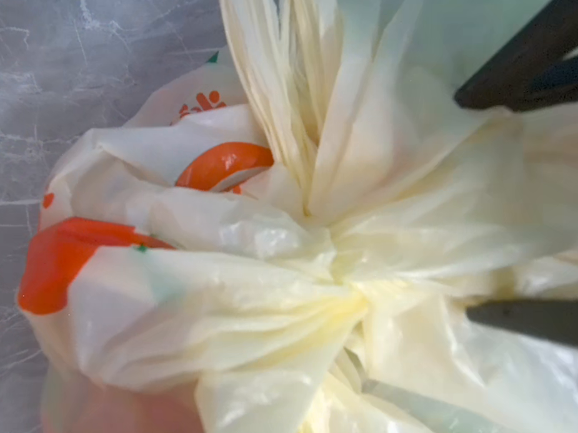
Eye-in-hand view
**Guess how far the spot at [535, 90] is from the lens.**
The z-distance from the camera to the spot at [535, 90] is 10.5cm.

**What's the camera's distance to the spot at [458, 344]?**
The z-distance from the camera to the spot at [458, 344] is 10.2cm.

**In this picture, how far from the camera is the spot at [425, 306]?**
Measured from the camera, the spot at [425, 306] is 10.1cm away.

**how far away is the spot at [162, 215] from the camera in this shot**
Relative to the camera, the spot at [162, 215] sits at a depth of 8.6cm.

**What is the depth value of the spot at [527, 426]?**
From the look of it, the spot at [527, 426] is 11.0cm from the camera.

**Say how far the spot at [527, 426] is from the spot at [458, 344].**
distance from the spot at [527, 426] to the spot at [458, 344] is roughly 2.8cm

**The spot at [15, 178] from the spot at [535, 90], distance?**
The distance separating the spot at [15, 178] and the spot at [535, 90] is roughly 21.3cm.

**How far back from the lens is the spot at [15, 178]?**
The range from the camera to the spot at [15, 178] is 19.4cm.

